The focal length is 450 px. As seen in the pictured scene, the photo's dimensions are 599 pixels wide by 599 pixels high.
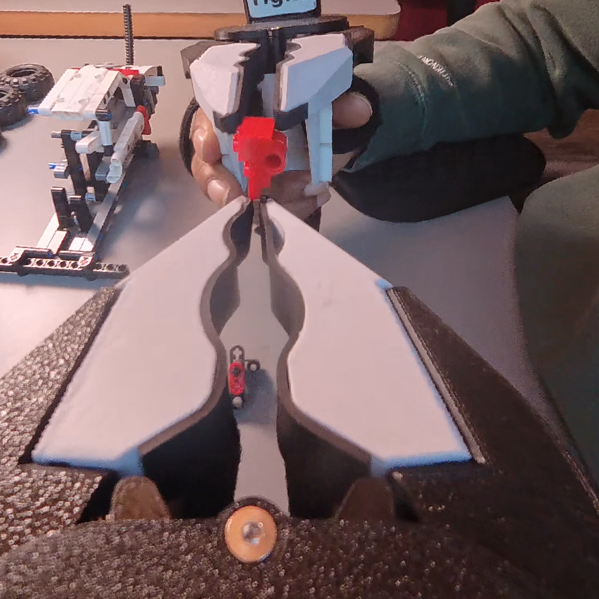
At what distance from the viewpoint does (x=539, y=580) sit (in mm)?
59

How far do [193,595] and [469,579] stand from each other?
0.097 ft

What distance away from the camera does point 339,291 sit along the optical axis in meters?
0.098

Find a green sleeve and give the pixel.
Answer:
(539,63)

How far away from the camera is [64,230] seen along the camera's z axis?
303mm

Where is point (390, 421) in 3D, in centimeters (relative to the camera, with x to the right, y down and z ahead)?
(1.3, 1.8, 7.4)

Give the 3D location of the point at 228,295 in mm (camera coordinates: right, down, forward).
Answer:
(-17, -2, 103)

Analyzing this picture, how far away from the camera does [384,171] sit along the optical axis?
1.153 ft

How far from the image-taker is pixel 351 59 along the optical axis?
0.169 metres

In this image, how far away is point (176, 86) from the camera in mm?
484

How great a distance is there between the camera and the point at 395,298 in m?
0.097

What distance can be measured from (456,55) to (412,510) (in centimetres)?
36.1

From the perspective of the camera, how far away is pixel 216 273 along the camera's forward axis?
0.099 m
